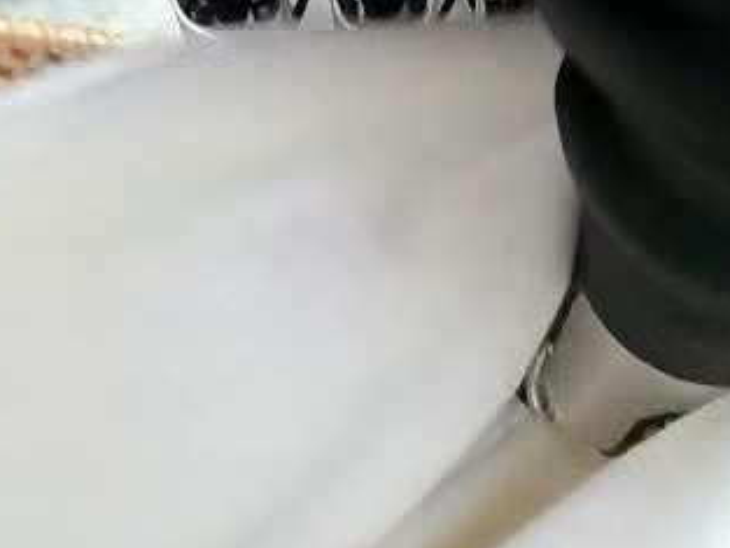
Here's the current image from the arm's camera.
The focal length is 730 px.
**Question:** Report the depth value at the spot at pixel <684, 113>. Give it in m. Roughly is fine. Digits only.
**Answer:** 0.05

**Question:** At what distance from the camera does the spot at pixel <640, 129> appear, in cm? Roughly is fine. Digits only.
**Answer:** 6

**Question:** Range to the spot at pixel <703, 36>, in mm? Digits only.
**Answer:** 48

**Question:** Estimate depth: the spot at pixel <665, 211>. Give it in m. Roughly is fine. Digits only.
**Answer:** 0.06

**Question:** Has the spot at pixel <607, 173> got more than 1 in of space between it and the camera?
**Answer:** yep

